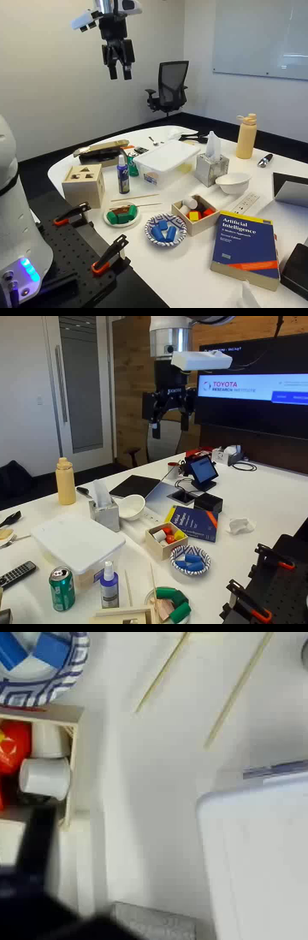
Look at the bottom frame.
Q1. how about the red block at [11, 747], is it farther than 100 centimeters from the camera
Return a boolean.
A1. false

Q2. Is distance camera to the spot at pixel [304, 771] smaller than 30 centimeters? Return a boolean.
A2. false

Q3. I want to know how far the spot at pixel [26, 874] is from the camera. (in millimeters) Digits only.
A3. 123

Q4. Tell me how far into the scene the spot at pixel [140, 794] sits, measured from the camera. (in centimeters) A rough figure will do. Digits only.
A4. 75

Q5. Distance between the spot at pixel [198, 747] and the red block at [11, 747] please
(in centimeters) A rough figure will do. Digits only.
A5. 22

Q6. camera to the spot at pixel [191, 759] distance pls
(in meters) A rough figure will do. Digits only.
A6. 0.73

